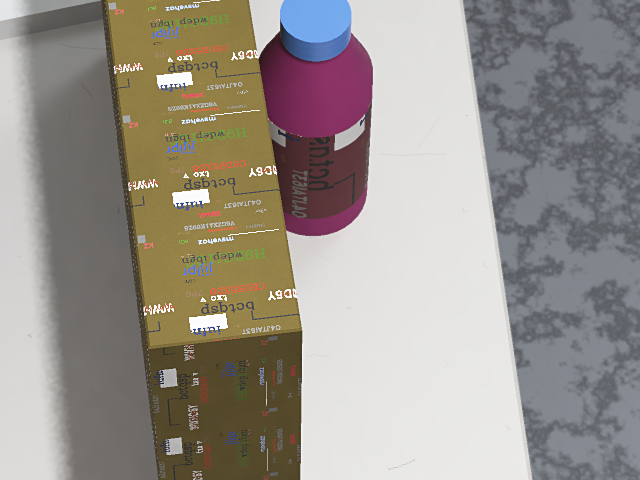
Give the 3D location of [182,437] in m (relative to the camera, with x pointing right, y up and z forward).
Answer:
(-0.052, -0.075, 0.931)

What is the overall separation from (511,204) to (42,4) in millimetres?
962

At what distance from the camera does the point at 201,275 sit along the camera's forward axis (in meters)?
0.886

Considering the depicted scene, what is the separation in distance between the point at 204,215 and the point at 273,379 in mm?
66

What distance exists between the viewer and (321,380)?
108.1 cm

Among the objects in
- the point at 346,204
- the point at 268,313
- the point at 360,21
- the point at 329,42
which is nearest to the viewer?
the point at 268,313

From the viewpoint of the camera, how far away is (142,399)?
1.075 metres

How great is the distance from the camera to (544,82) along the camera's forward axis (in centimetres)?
215.2

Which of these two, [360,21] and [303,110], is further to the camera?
[360,21]

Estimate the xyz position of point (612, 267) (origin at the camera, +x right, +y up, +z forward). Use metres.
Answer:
(0.245, -0.023, 2.051)

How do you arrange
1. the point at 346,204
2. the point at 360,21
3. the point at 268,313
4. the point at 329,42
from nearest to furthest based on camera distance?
the point at 268,313
the point at 329,42
the point at 346,204
the point at 360,21

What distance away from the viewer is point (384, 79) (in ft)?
3.835

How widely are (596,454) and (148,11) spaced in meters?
1.080

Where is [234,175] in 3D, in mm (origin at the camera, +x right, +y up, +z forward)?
(-32, 24, 910)

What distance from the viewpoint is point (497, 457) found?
3.485ft

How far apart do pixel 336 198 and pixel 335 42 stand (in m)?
0.103

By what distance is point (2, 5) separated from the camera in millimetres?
1171

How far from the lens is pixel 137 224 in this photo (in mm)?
898

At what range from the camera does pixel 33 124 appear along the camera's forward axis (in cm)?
115.2

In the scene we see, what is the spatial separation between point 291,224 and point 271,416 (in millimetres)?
203

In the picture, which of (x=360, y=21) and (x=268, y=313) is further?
(x=360, y=21)

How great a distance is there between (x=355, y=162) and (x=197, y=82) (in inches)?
6.56
